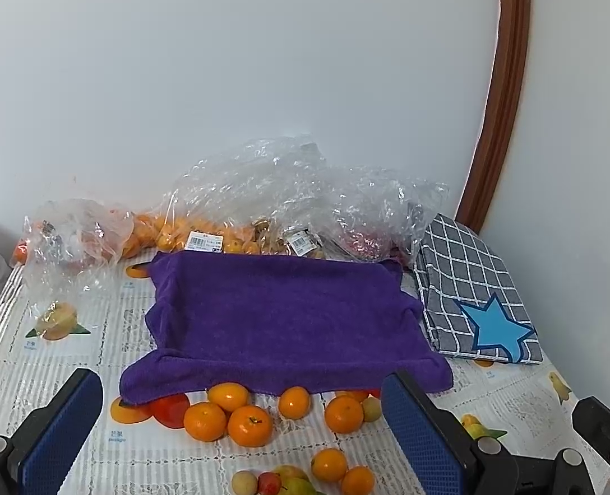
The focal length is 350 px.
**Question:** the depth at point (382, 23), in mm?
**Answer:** 551

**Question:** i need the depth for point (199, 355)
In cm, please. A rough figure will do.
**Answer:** 37

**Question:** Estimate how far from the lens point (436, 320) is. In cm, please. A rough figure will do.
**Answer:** 49

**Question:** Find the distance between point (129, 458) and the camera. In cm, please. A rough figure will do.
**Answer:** 24

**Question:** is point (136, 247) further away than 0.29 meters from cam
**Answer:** yes

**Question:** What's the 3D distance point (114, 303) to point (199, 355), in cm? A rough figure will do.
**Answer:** 15

